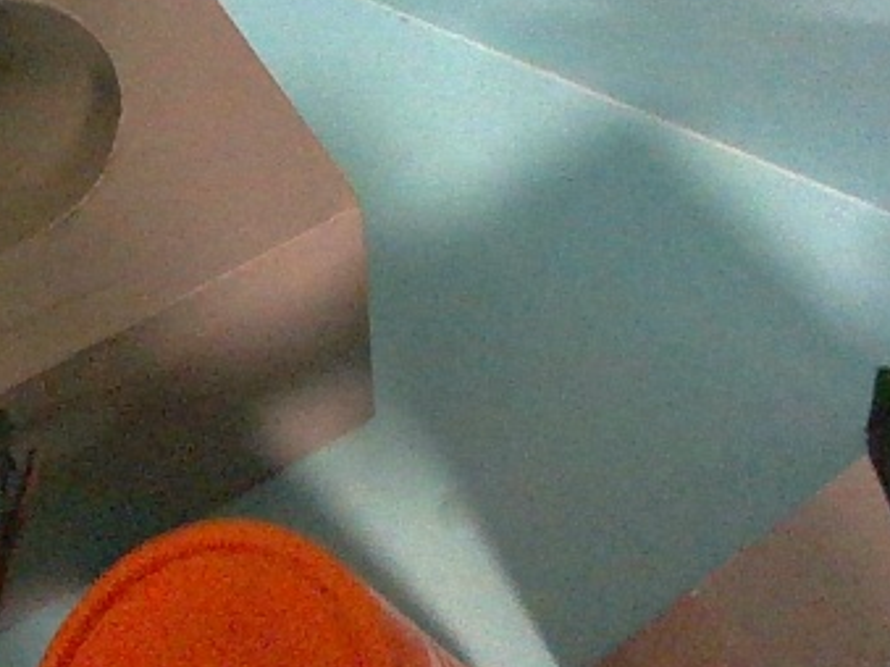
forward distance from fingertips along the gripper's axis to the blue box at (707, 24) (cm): 13.5
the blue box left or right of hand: right
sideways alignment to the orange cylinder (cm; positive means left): +1.6
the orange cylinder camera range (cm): 10.3
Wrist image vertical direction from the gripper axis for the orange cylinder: down
